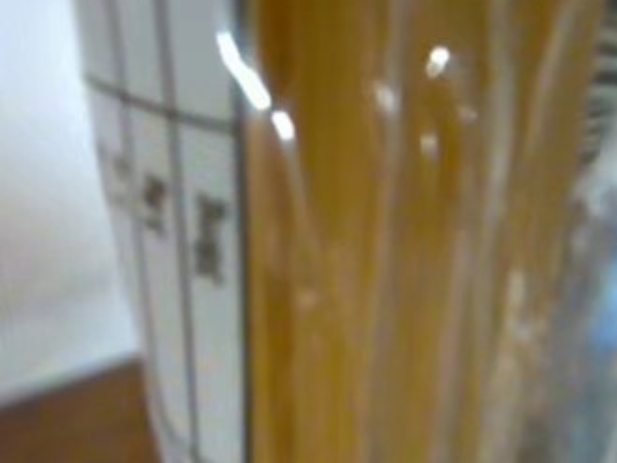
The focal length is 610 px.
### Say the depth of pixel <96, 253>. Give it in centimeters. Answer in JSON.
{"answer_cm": 42.6}

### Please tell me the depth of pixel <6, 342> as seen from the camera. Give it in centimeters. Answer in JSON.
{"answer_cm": 50.1}

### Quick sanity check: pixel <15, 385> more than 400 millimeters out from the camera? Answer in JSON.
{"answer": true}

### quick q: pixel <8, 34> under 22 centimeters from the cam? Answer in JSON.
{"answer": false}

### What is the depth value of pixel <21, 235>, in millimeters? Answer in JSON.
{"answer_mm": 394}

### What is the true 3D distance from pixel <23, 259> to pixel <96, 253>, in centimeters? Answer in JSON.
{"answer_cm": 4.5}

